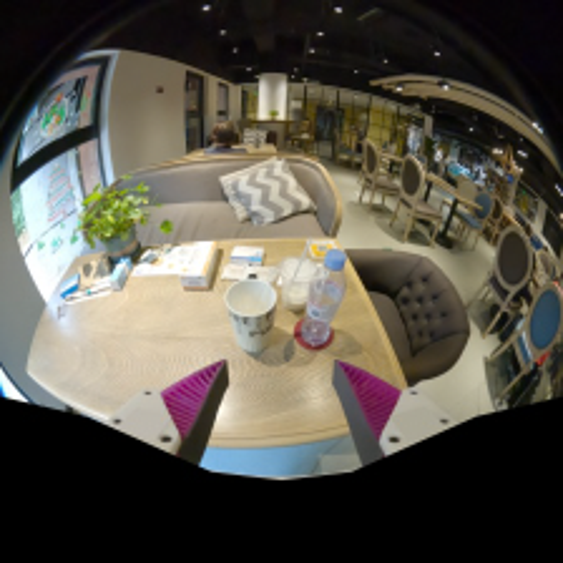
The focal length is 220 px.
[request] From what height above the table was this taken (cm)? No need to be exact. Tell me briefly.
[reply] The camera is at 41 cm.
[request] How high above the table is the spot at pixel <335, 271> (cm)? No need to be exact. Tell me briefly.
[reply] It's 21 cm up.
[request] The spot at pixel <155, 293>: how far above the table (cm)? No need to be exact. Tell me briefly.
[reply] It's 0 cm up.
